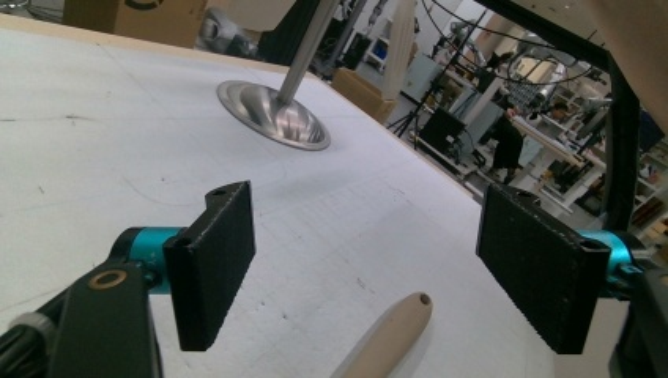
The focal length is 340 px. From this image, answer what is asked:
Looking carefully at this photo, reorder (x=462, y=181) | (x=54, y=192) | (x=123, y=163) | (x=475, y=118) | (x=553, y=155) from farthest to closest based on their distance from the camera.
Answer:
(x=475, y=118) > (x=462, y=181) > (x=553, y=155) > (x=123, y=163) > (x=54, y=192)

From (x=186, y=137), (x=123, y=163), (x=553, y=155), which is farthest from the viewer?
(x=553, y=155)

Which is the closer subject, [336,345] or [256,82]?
[336,345]

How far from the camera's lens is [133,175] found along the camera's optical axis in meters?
0.22

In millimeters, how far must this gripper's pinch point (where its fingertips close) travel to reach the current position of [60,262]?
143

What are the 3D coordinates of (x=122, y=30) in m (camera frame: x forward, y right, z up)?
(1.459, -0.913, 0.681)

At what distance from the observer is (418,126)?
3.19 meters

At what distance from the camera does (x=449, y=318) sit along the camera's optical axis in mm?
271

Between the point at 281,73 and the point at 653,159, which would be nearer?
the point at 281,73

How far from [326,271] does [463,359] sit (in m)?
0.12

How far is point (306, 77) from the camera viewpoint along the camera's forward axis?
63.5 centimetres

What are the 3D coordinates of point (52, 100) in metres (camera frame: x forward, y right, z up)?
(0.238, -0.197, 0.062)

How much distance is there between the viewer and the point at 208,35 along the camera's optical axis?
2.25 meters

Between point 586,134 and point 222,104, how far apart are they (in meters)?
4.19

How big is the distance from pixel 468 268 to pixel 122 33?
5.611 feet

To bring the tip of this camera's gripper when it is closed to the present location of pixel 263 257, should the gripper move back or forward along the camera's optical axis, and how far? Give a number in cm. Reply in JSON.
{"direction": "forward", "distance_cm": 10.9}

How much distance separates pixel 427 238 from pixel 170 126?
10.66 inches

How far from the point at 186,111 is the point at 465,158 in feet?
10.50

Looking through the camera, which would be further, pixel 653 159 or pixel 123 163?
pixel 653 159

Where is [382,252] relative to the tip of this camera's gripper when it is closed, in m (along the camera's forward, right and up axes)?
(0.184, 0.032, -0.048)

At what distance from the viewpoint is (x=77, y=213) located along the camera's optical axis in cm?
17.9

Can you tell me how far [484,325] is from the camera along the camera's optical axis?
29.0 centimetres

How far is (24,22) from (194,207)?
9.78 inches

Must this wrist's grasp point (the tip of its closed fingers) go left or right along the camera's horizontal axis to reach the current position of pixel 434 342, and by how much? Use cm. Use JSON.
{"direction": "right", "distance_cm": 6.1}

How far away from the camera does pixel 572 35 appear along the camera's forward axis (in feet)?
2.93

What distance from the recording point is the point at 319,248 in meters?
0.26

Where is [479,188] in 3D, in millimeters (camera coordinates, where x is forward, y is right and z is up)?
(3085, 1315, 6)
